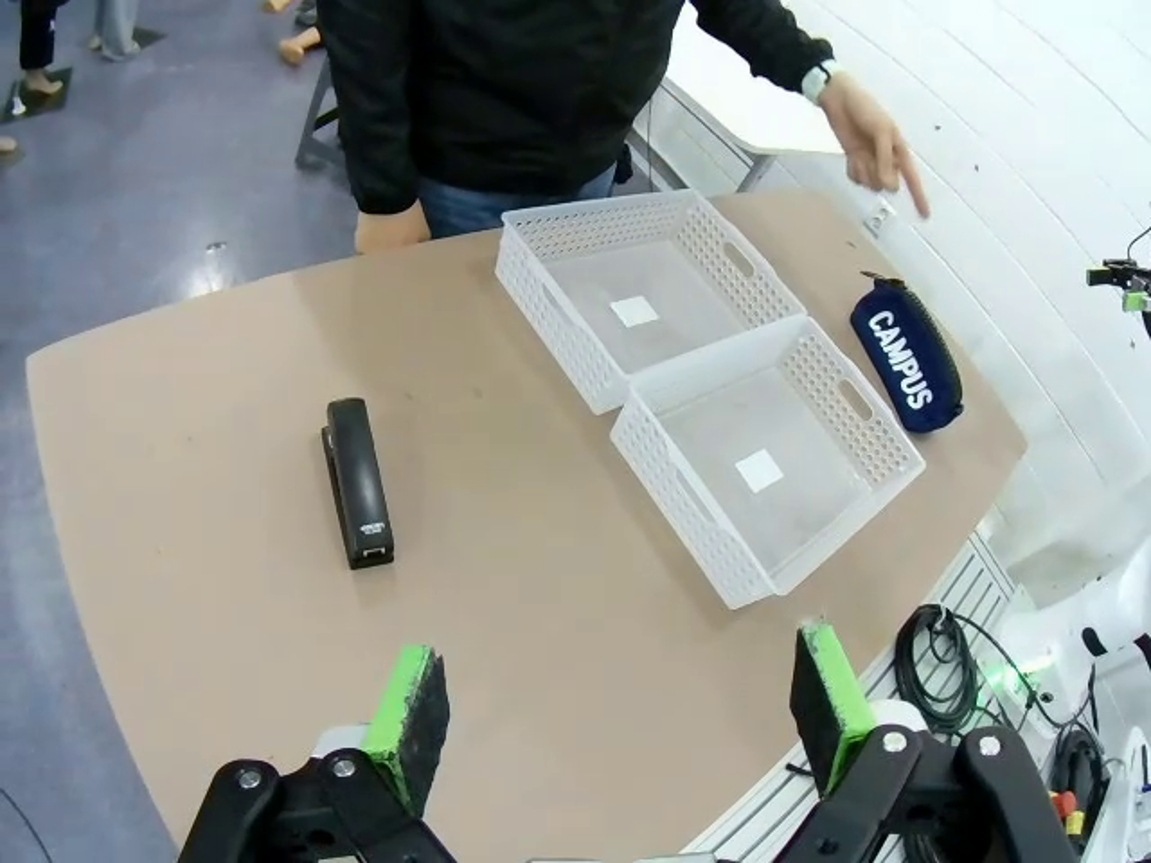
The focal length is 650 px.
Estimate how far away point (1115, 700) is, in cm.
150.3
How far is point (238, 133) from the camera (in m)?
1.841
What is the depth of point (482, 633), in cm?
45.3
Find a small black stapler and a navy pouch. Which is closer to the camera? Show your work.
Small black stapler: at (349, 448), depth ≈ 42.8 cm
Navy pouch: at (892, 324), depth ≈ 76.4 cm
Comparison: 42.8 < 76.4
Closer to the camera: small black stapler
